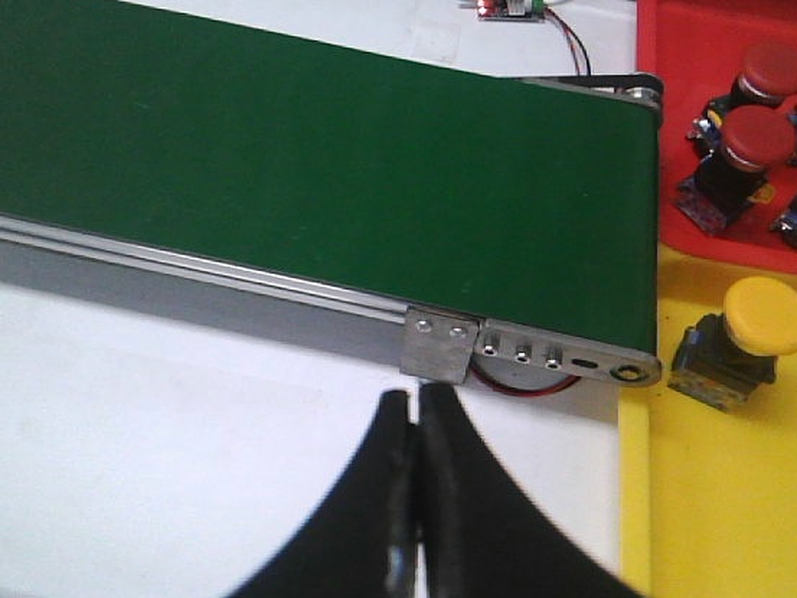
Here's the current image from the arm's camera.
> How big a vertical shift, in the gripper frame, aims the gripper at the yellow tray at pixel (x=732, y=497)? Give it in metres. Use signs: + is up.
-0.161
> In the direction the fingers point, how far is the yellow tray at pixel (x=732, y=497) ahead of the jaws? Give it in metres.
0.182
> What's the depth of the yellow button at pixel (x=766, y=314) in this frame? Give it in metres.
0.311
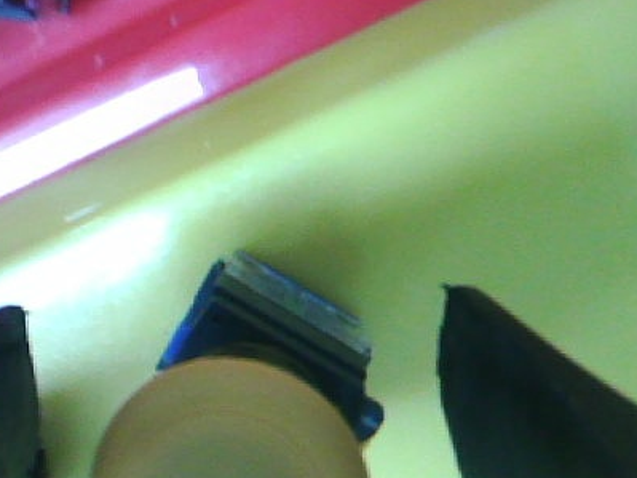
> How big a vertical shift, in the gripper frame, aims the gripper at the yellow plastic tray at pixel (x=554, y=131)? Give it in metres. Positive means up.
+0.014
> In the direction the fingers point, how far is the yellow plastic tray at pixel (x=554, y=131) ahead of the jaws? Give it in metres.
0.062
